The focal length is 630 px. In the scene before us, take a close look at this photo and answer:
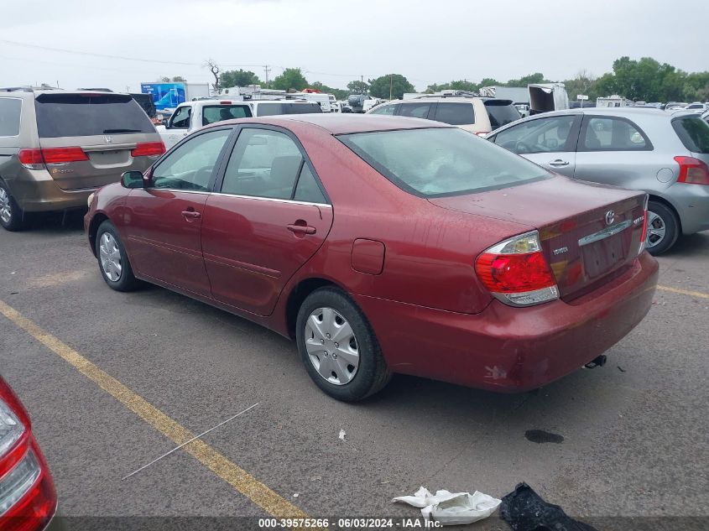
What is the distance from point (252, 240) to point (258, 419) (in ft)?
3.62

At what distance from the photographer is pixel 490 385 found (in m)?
2.92

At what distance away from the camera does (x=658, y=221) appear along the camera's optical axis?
21.7ft

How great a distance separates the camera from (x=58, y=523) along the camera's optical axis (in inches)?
67.6

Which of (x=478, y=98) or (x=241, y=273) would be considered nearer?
(x=241, y=273)

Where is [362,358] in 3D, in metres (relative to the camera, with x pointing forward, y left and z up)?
(3.38, -0.04, -0.50)

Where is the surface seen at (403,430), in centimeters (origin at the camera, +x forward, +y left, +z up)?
(335, -26, -88)

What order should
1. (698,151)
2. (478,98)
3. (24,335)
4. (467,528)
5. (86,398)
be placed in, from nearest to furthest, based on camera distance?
(467,528)
(86,398)
(24,335)
(698,151)
(478,98)

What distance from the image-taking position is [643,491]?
2.79 m

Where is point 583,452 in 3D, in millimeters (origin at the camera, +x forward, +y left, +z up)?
(3107, -1131, -924)

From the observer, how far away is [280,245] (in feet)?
12.3

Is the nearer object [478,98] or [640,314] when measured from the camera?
[640,314]

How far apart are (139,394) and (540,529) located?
2429 mm

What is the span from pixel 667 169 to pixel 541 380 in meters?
4.47

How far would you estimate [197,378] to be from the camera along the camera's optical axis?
4008 mm

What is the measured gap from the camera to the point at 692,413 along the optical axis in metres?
3.44

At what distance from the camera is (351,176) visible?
350 centimetres

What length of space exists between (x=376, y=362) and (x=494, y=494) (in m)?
0.90

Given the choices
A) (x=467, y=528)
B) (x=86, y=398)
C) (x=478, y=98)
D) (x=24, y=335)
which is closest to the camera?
(x=467, y=528)

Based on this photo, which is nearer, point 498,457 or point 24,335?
point 498,457

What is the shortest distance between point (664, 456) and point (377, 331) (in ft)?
4.96

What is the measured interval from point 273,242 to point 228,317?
5.00ft

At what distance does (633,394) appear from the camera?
145 inches
